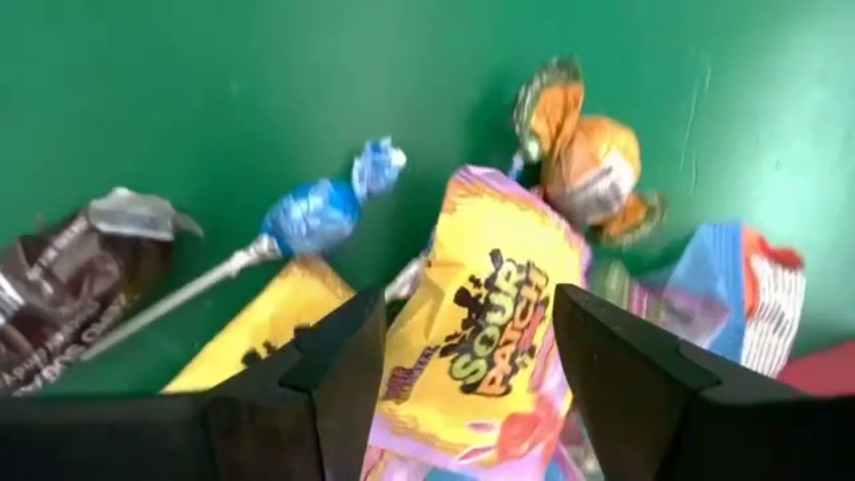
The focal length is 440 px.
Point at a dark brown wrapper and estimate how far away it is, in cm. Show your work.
Position in the image: (68, 273)
Endpoints: (34, 235), (113, 326)
Apparent span = √((113 − 34)² + (326 − 235)²) = 121 px
Actual span ≈ 2.5 cm
Depth = focal length × actual span ÷ apparent span = 440 × 2.5 ÷ 121 = 9.1 cm
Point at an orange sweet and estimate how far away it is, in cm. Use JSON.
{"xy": [589, 158], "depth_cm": 13.1}
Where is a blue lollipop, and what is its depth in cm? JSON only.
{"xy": [310, 214], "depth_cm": 11.0}
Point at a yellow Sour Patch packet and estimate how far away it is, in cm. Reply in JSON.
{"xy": [492, 310], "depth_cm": 11.5}
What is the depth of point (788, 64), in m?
0.19
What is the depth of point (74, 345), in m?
0.10
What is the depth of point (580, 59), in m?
0.15
